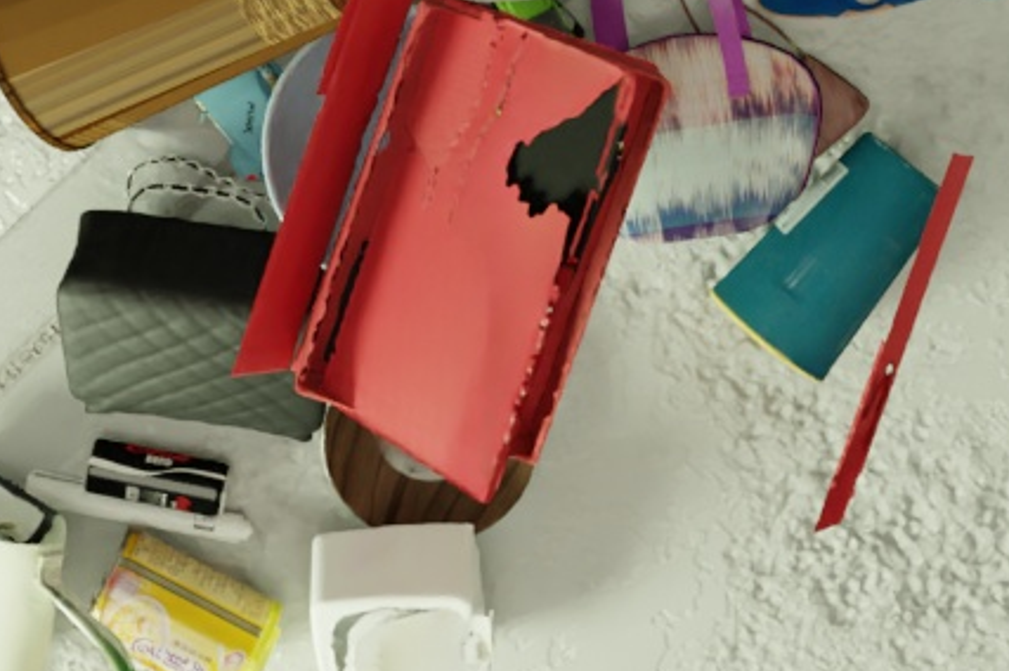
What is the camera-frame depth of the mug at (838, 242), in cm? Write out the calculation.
Opposite edges: (904, 158), (761, 344)
Actual size across the line of sight ≈ 12.6 cm
Size in pixels = √((904 - 761)² + (344 - 158)²) = 235 px
Focal length ≈ 2170 px
Depth = focal length · actual size / size in pixels = 2170 · 12.6 / 235 = 116.3 cm
